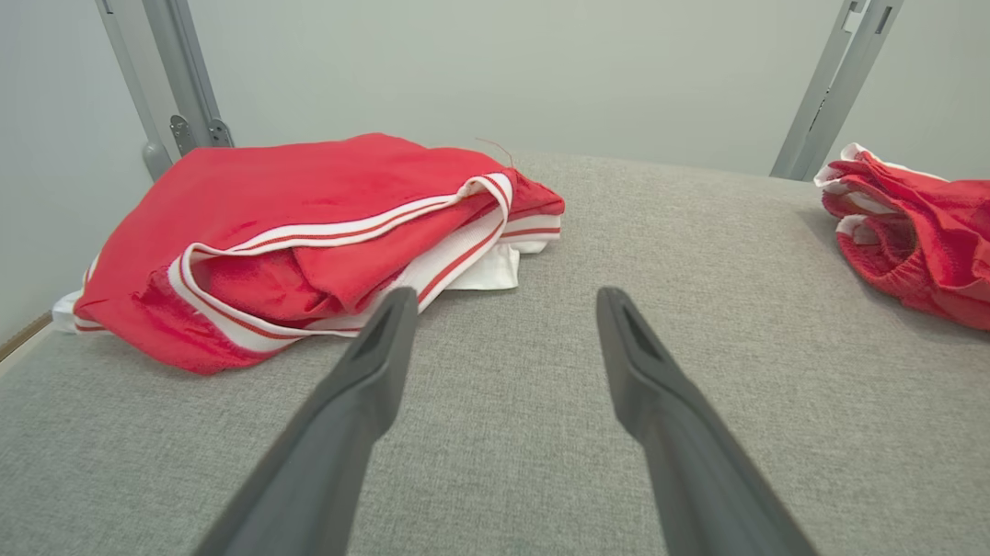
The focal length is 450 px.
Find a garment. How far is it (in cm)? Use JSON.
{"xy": [253, 260], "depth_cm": 21.9}
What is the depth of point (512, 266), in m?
0.256
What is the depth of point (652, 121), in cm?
71.1
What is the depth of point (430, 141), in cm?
77.6
